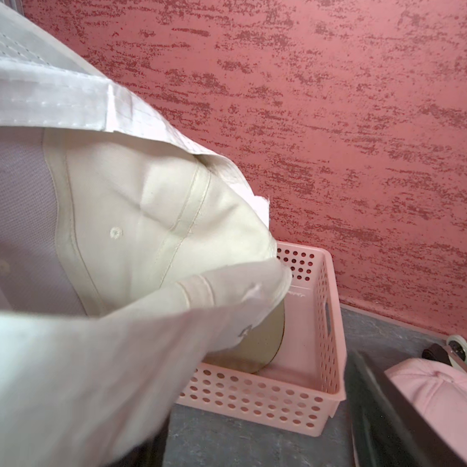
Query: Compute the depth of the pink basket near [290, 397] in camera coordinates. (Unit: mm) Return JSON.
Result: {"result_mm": 292}
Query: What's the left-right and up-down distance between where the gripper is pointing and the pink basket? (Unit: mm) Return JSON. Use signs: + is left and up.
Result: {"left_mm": -34, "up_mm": -205}
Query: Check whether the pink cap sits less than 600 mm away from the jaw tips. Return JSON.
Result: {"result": true}
